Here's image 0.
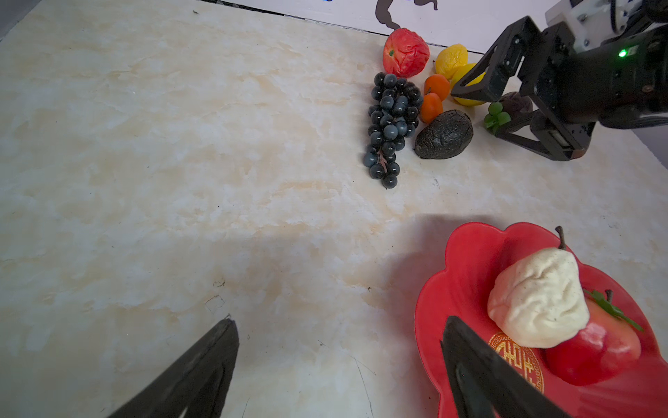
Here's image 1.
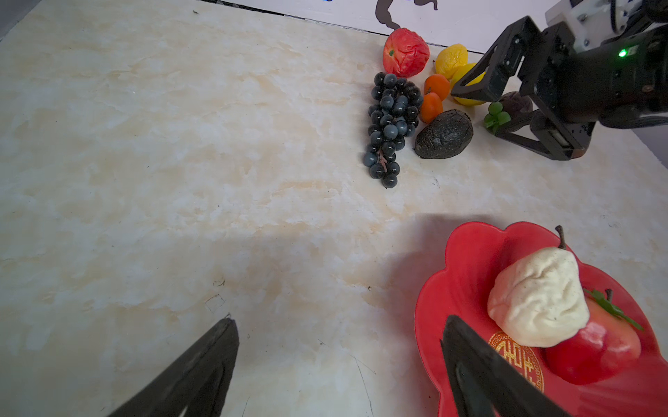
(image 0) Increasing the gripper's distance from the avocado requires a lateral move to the left.
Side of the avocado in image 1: right.
